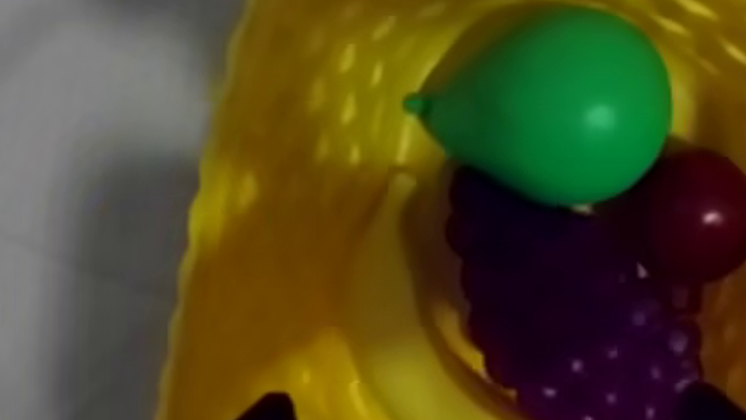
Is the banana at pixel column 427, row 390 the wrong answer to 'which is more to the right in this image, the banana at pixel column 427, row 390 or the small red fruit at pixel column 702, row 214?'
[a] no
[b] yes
b
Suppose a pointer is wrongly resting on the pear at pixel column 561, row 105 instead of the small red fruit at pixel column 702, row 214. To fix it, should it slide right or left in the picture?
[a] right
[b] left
a
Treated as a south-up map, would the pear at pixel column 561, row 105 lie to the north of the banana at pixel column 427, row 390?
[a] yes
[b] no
b
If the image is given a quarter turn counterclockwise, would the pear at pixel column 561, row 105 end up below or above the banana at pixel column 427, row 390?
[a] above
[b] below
a
